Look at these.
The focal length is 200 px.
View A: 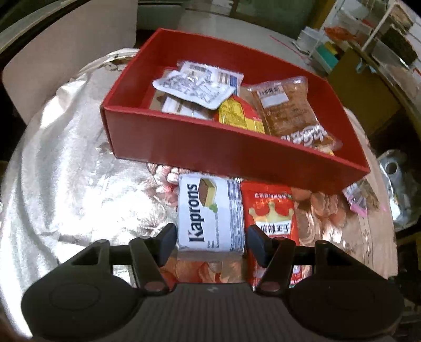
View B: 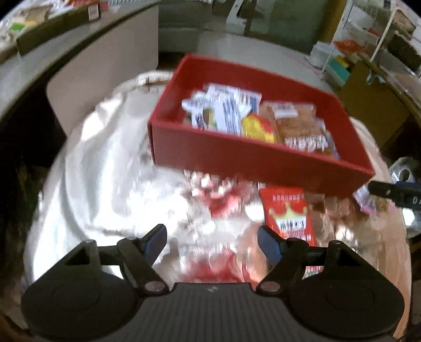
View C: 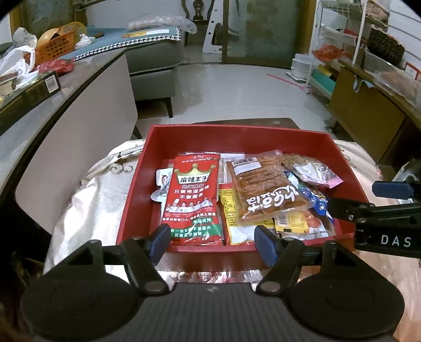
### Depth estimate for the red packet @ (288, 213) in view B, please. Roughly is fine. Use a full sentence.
The distance between the lens and the red packet @ (288, 213) in view B is 22 centimetres.

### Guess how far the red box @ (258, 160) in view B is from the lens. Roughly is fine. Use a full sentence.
The red box @ (258, 160) in view B has a depth from the camera of 21 centimetres.

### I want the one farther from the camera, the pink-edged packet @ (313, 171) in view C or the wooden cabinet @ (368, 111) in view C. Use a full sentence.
Of the pink-edged packet @ (313, 171) in view C and the wooden cabinet @ (368, 111) in view C, the more remote from the camera is the wooden cabinet.

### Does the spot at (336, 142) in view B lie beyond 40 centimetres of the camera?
No

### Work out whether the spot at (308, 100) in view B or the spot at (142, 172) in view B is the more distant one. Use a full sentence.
Of the spot at (308, 100) in view B and the spot at (142, 172) in view B, the camera is farther from the spot at (308, 100) in view B.

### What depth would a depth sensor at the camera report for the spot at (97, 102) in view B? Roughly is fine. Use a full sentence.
The distance from the camera to the spot at (97, 102) in view B is 31 centimetres.

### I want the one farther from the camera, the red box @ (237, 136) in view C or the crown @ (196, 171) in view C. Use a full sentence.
Of the red box @ (237, 136) in view C and the crown @ (196, 171) in view C, the more distant from the viewpoint is the red box.

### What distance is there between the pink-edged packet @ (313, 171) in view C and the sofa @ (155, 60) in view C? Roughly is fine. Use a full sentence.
As the crow flies, the pink-edged packet @ (313, 171) in view C to the sofa @ (155, 60) in view C is 71 centimetres.

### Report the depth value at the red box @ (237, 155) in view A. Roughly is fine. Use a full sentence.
The z-distance from the camera to the red box @ (237, 155) in view A is 17 centimetres.

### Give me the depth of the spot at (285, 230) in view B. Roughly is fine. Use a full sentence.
From where the picture was taken, the spot at (285, 230) in view B is about 20 centimetres away.

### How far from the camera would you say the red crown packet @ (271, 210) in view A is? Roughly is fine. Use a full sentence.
The depth at the red crown packet @ (271, 210) in view A is 19 centimetres.

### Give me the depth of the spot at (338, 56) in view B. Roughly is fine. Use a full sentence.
Relative to the camera, the spot at (338, 56) in view B sits at a depth of 89 centimetres.

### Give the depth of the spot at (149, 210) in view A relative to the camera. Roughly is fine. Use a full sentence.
In camera coordinates, the spot at (149, 210) in view A has a depth of 17 centimetres.

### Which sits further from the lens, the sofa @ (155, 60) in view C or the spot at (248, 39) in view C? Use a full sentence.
Between the spot at (248, 39) in view C and the sofa @ (155, 60) in view C, the more distant from the lens is the spot at (248, 39) in view C.

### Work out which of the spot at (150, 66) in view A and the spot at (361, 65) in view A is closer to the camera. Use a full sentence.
Between the spot at (361, 65) in view A and the spot at (150, 66) in view A, the nearer to the camera turns out to be the spot at (150, 66) in view A.

